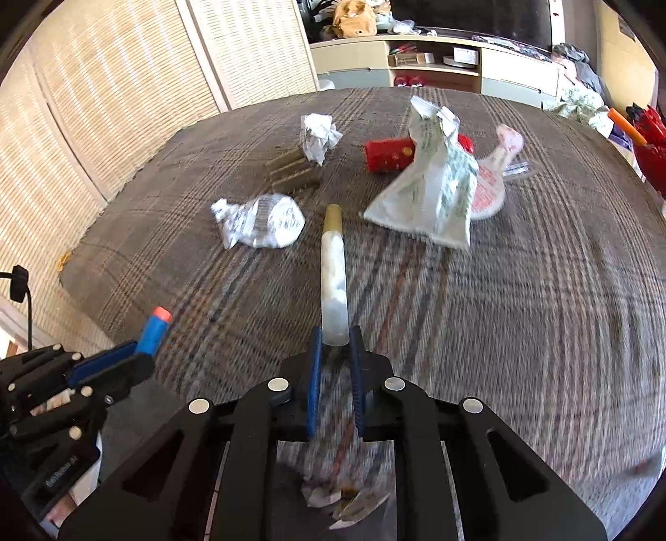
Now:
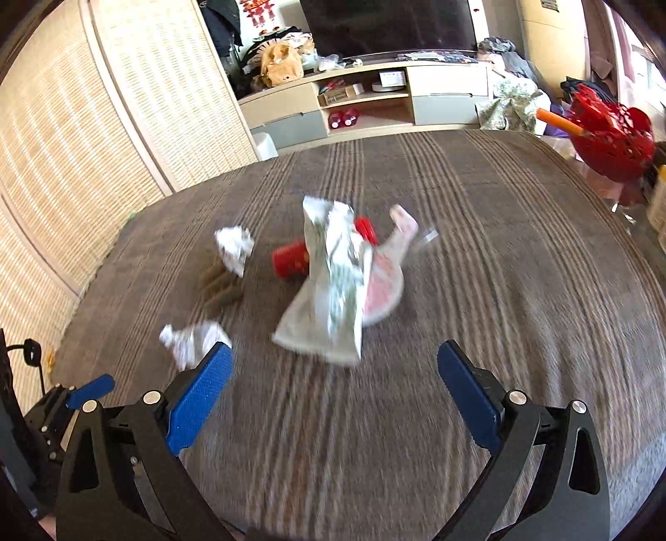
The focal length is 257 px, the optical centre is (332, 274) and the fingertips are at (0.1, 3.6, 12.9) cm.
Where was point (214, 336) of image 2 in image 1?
[286, 206]
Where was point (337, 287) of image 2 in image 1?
[452, 169]
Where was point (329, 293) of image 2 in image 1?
[443, 172]
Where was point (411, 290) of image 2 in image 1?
[506, 208]
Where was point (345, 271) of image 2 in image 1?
[462, 157]
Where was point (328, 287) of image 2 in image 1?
[443, 166]
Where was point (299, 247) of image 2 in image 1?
[399, 141]
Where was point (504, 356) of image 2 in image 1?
[588, 290]
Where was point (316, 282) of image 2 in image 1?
[429, 162]
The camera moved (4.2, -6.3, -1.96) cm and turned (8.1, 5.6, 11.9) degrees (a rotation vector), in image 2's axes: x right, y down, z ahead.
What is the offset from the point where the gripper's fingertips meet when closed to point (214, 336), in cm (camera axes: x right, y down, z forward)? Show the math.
Same point in image 1: (286, 206)
Lens distortion: too large to triangulate
Estimated depth: about 18.9 cm
Right of the camera: about -9.6 cm
Down from the camera: about 5.1 cm
From the fingertips = (right, down, depth) - fingertips = (-9.6, 5.1, 18.9) - (0.1, 3.6, 12.9) = (-9.7, 1.5, 6.0) cm
Between the fingers? no
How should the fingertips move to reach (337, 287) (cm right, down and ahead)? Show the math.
Same point in image 1: (452, 169)
Lens distortion: too large to triangulate
Estimated depth: about 16.5 cm
Right of the camera = (x - centre x) * depth / focal length = (337 - 332) * 16.5 / 257 = 0.3 cm
Down from the camera = (y - centre y) * depth / focal length = (287 - 274) * 16.5 / 257 = 0.8 cm
From the fingertips = (right, down, depth) - fingertips = (0.3, 0.8, 16.5) - (0.1, 3.6, 12.9) = (0.2, -2.8, 3.6) cm
Between the fingers? no
